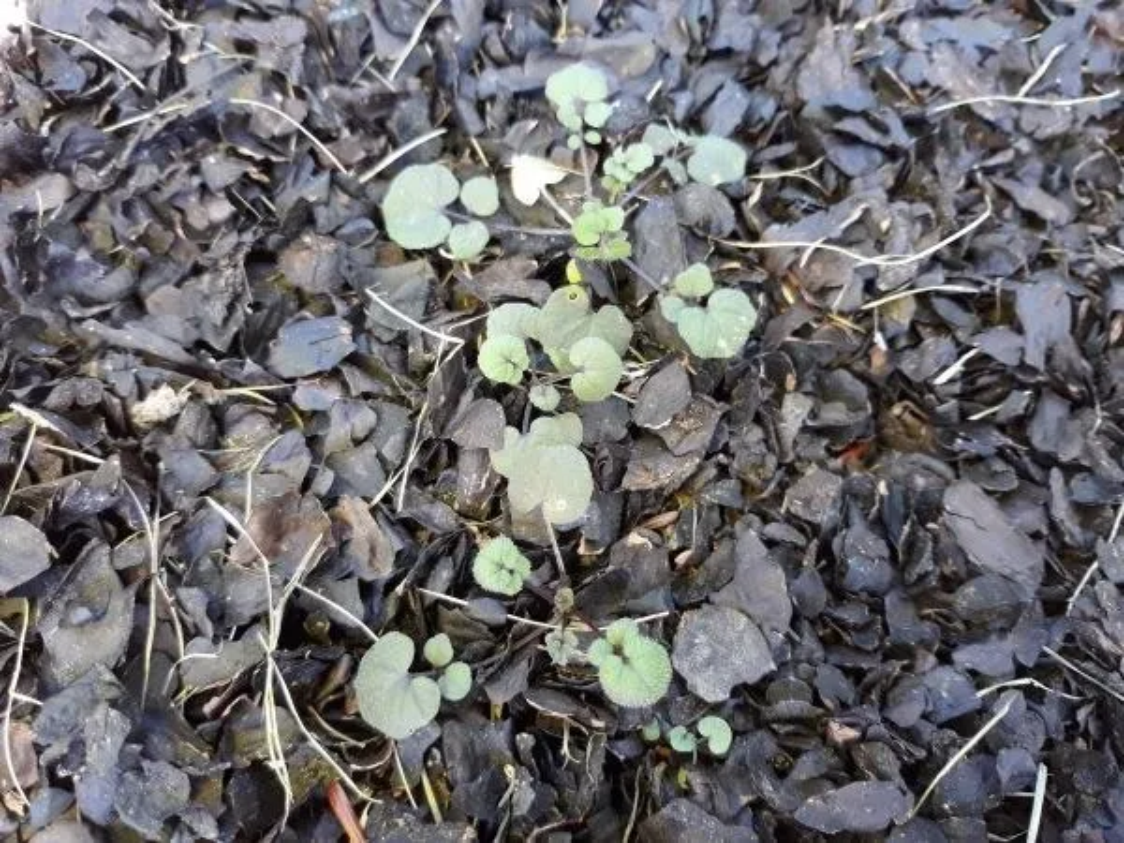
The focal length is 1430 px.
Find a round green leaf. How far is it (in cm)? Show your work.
Position in the image: (546, 469)
Edge pixels: (531, 426), (568, 521)
Size in pixels = √((568 - 531)² + (521 - 426)²) = 102 px
Real size ≈ 2.1 cm
Distance = focal length · real size / size in pixels = 1430 · 2.1 / 102 = 29.4 cm
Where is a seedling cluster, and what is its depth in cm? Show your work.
Position in the image: (559, 366)
Edge pixels: (429, 720), (604, 73)
Size in pixels = √((604 - 429)² + (720 - 73)²) = 670 px
Real size ≈ 14.3 cm
Distance = focal length · real size / size in pixels = 1430 · 14.3 / 670 = 30.5 cm
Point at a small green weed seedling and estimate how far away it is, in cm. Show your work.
Position in the image: (561, 343)
Edge pixels: (484, 340), (626, 347)
Size in pixels = √((626 - 484)² + (347 - 340)²) = 142 px
Real size ≈ 3.0 cm
Distance = focal length · real size / size in pixels = 1430 · 3.0 / 142 = 30.2 cm
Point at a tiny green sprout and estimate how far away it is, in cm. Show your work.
Position in the image: (403, 688)
Edge pixels: (358, 703), (461, 662)
Size in pixels = √((461 - 358)² + (703 - 662)²) = 111 px
Real size ≈ 2.2 cm
Distance = focal length · real size / size in pixels = 1430 · 2.2 / 111 = 28.3 cm
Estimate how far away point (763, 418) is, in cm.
31.1
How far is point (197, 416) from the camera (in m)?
0.300
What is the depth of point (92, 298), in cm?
30.9
